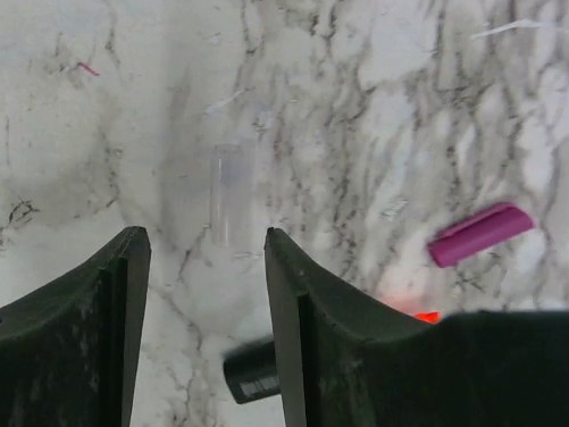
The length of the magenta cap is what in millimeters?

I'd put the magenta cap at 41 mm.

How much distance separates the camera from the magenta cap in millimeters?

That's 184 mm.

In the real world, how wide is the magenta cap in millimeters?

Maybe 14 mm.

